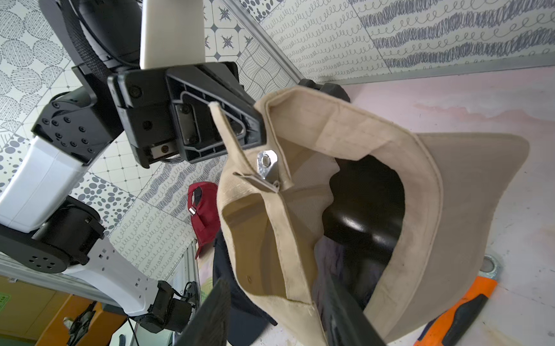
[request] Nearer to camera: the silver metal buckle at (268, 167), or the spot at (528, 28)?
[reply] the silver metal buckle at (268, 167)
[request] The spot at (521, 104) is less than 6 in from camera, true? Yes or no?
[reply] no
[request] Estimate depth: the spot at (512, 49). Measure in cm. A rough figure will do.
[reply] roughly 33 cm
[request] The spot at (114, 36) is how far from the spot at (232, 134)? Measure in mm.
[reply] roughly 160 mm
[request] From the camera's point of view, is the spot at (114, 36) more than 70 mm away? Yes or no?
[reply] yes
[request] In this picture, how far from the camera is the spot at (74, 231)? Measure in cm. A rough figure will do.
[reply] roughly 36 cm
